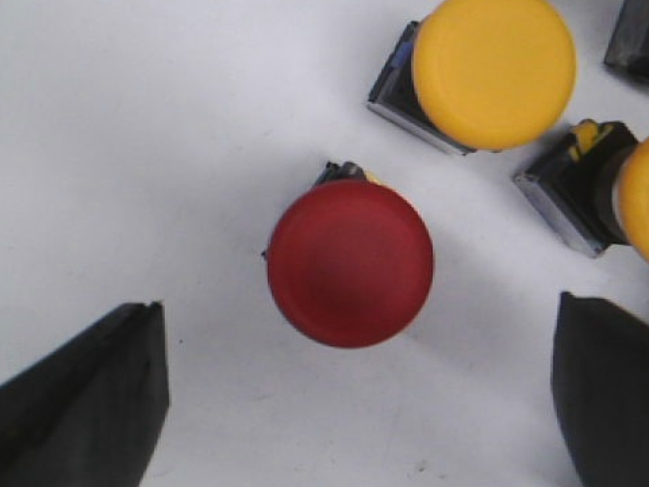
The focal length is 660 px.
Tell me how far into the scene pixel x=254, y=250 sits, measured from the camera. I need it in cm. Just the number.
22.3
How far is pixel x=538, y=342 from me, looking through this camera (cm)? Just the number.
23.3
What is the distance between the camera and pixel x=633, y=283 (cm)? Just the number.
23.2
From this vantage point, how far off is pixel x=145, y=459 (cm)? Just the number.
10.8
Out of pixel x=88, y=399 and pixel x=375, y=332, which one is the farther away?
pixel x=375, y=332
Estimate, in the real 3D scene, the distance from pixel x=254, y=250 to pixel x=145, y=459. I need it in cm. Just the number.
11.9
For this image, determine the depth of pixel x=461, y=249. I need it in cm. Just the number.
22.7
